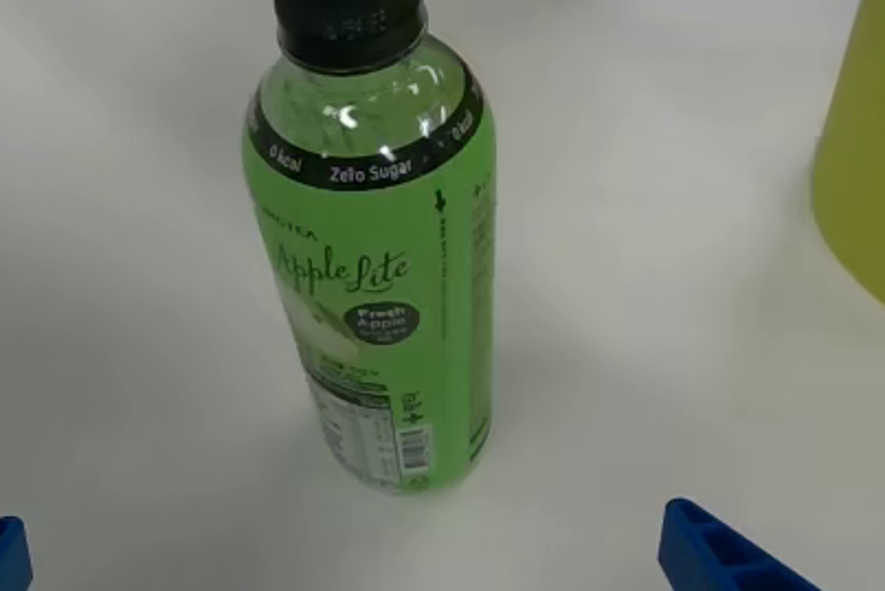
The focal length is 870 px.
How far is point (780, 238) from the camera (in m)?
0.367
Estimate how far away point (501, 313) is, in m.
0.361
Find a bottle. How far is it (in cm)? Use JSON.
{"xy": [370, 176], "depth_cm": 18.8}
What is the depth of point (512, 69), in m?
0.450
